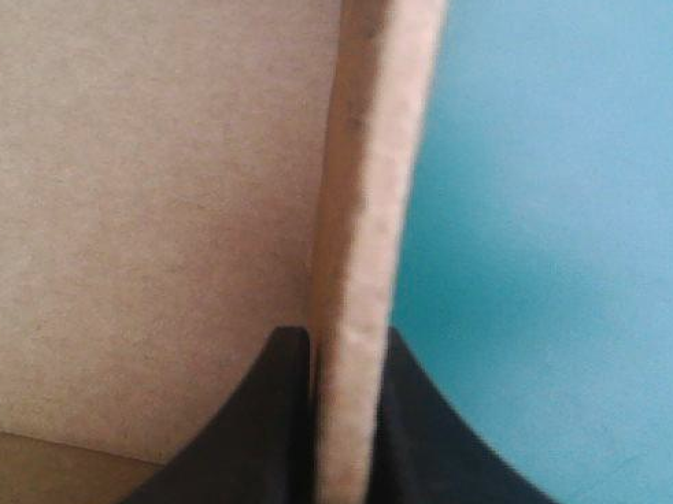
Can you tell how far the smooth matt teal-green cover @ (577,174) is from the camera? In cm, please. 16.5cm
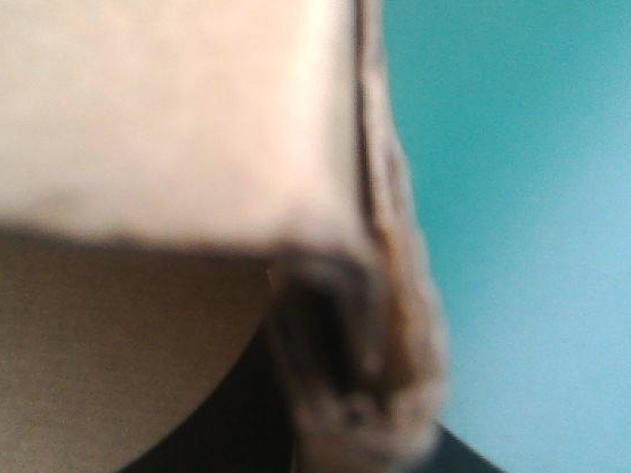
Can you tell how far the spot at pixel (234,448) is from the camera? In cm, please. 7.1cm
